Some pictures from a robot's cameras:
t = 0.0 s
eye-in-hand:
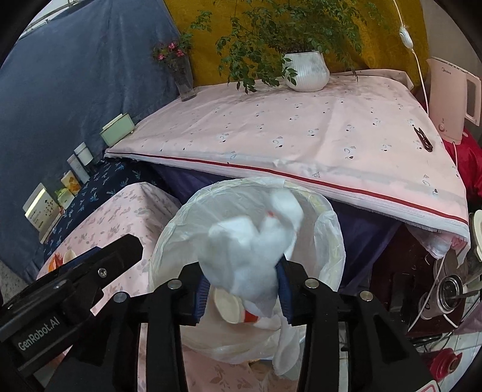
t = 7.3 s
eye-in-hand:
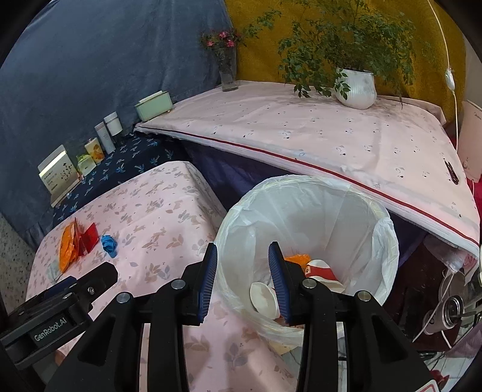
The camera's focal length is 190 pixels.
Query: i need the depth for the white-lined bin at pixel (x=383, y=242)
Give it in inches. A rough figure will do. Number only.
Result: 8
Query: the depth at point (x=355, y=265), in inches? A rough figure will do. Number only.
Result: 10
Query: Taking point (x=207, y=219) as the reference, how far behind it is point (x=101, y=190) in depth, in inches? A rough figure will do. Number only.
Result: 10
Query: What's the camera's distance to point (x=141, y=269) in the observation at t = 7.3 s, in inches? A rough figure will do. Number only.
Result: 10
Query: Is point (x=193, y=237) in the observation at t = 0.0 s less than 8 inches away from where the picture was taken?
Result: nope
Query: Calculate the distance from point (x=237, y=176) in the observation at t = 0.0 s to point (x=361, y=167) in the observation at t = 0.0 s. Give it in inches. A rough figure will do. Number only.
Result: 8
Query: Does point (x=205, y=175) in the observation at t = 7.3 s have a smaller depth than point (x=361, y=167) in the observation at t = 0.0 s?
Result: nope
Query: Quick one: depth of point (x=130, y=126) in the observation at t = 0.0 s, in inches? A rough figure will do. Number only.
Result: 32
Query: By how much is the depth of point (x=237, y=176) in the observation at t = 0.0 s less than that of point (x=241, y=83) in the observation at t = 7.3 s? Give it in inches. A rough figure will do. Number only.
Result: 29
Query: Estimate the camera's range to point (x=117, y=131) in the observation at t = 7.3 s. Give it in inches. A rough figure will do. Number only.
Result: 32
